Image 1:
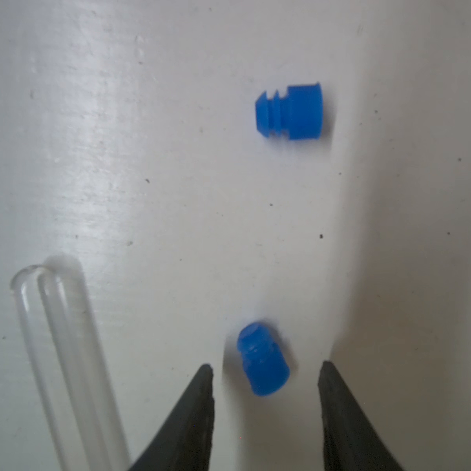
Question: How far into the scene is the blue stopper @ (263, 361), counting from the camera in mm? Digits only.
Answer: 101

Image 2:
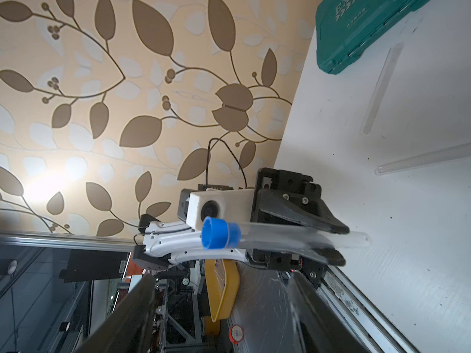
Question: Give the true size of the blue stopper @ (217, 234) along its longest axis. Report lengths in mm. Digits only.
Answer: 24

